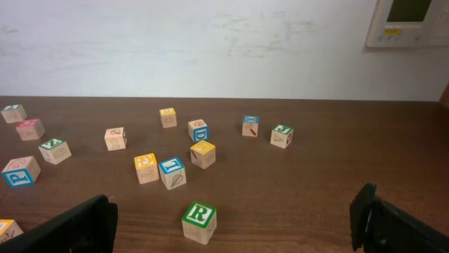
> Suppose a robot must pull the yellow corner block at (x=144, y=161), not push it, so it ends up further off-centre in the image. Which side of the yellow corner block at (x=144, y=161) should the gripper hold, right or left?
left
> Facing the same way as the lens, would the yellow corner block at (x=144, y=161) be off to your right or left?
left
